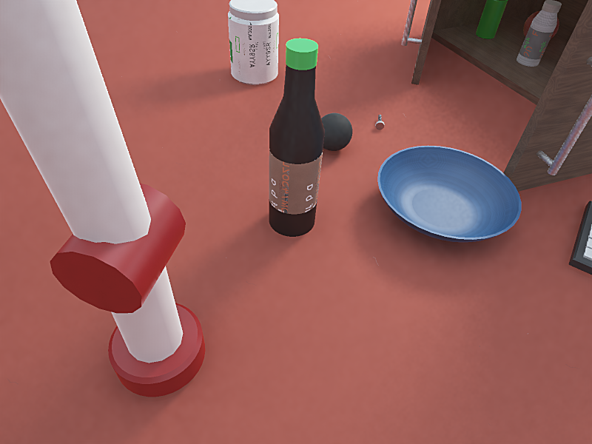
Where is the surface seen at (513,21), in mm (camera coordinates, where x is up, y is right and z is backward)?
(488, 527, -1066)

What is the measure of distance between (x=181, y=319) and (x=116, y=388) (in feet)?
0.277

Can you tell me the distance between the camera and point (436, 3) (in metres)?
0.736

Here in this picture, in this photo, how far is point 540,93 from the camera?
81.7 centimetres

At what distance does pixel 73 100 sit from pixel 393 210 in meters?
0.400

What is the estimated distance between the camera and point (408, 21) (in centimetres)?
79.0

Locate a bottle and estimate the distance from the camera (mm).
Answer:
(296, 145), 453 mm

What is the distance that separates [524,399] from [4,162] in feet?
2.338

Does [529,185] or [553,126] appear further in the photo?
[529,185]

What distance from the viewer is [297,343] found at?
449 mm

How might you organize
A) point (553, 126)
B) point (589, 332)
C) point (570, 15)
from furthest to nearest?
point (570, 15) → point (553, 126) → point (589, 332)

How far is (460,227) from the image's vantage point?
0.572 m

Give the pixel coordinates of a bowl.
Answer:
[448, 194]

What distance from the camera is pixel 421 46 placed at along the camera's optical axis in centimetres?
79.0

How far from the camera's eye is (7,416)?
1.267ft

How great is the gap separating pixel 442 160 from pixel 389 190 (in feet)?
0.345

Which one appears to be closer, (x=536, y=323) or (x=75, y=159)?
(x=75, y=159)

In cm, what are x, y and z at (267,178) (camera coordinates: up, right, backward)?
(6.2, -4.1, -62.9)

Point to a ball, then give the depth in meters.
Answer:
(336, 132), 0.641 meters

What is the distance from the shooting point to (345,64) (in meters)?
0.892
